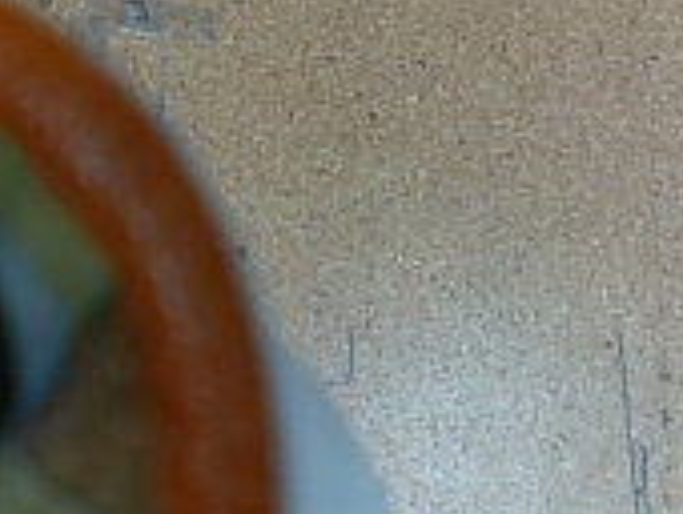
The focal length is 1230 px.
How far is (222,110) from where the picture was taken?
0.38m

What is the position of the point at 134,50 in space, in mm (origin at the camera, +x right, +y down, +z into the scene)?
(-64, -64, 376)

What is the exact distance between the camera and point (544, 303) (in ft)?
1.25

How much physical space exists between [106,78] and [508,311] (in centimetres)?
14.3

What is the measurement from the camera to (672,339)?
0.39 metres

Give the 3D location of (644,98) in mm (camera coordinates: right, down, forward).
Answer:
(98, -51, 395)

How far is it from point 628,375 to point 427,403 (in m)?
0.06

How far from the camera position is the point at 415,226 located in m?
0.38

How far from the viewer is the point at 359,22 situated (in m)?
0.39

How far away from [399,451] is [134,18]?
0.15 m

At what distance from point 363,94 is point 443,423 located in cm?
10.5

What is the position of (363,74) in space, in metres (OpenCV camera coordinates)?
(0.007, -0.058, 0.385)

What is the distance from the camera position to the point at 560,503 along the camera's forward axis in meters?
0.37

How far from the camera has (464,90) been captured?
1.273 ft

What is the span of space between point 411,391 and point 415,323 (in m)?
0.02

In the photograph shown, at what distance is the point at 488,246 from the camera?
38.2 cm

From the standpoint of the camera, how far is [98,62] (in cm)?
37.4

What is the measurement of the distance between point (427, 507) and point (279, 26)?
0.15m
